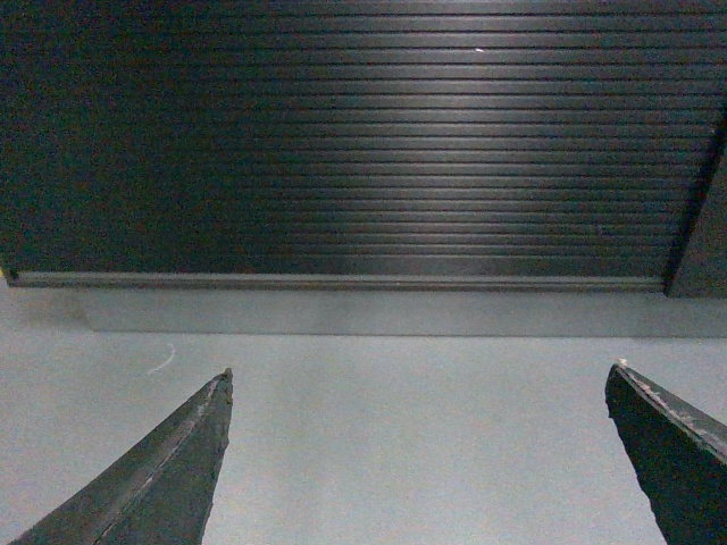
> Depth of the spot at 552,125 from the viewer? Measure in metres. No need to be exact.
It's 0.76 metres away.
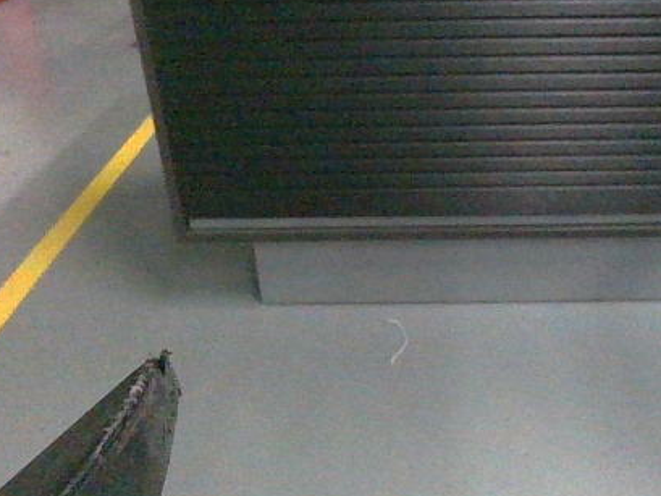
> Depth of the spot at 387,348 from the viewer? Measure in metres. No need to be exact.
It's 0.97 metres away.
